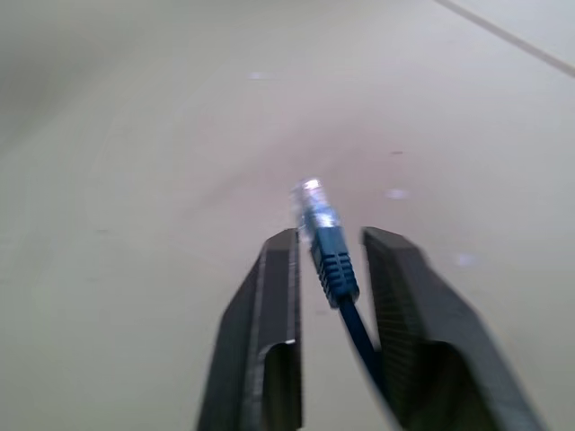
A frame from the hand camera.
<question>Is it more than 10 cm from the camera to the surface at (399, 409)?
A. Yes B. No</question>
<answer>B. No</answer>
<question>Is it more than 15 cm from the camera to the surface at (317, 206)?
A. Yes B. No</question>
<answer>B. No</answer>
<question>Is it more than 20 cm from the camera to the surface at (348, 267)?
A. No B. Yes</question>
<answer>A. No</answer>
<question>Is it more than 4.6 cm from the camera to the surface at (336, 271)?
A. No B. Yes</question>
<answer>B. Yes</answer>
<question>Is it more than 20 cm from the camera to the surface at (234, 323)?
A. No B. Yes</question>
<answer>A. No</answer>
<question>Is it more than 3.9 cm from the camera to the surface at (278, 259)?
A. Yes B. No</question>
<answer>A. Yes</answer>
